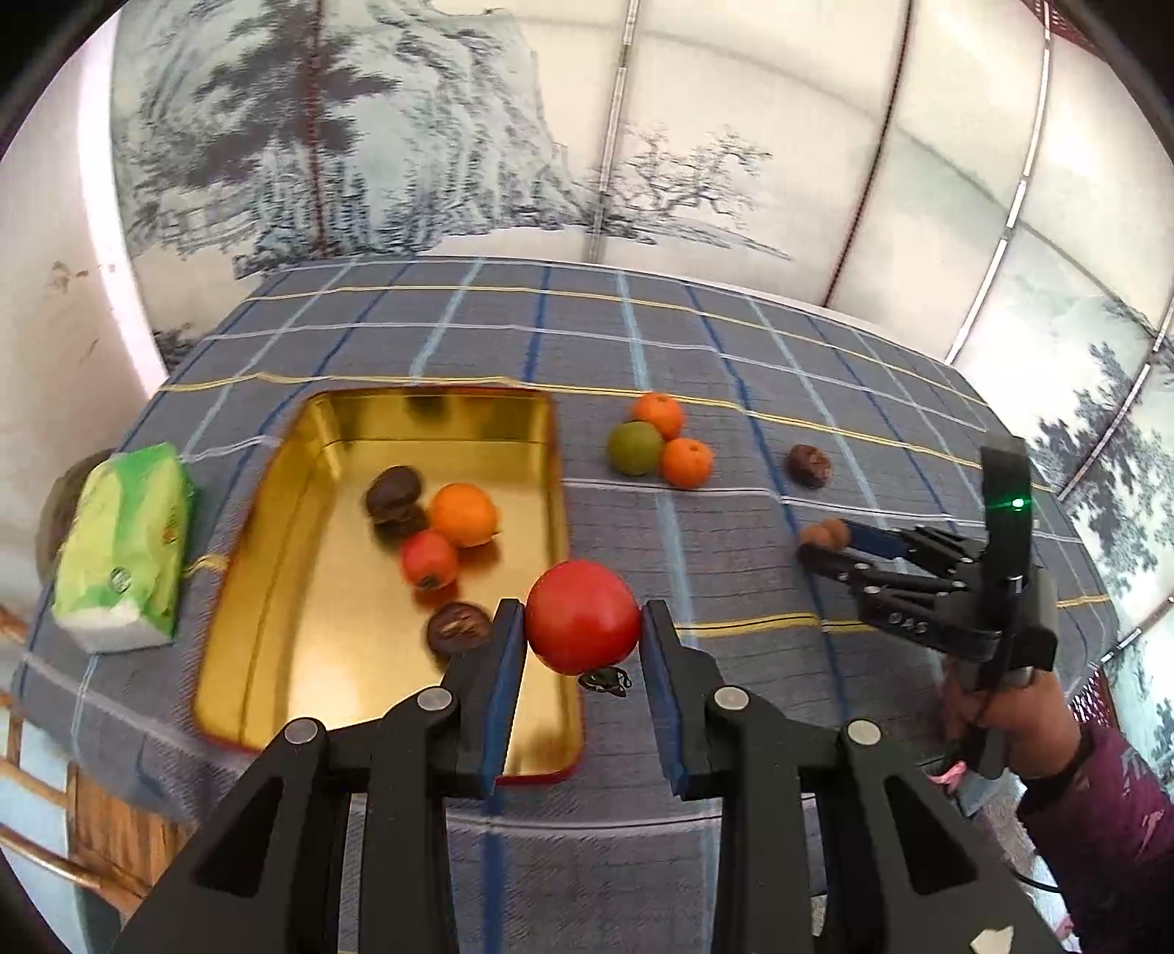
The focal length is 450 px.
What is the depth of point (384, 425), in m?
0.306
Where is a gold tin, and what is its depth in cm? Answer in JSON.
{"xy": [309, 632], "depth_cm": 21.3}
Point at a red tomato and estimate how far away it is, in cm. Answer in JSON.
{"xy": [584, 628], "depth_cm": 10.4}
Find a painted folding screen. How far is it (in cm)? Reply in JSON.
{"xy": [661, 147], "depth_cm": 58.7}
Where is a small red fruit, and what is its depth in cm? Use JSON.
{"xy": [430, 560], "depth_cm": 22.6}
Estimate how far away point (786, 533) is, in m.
0.308
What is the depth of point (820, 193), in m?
0.620
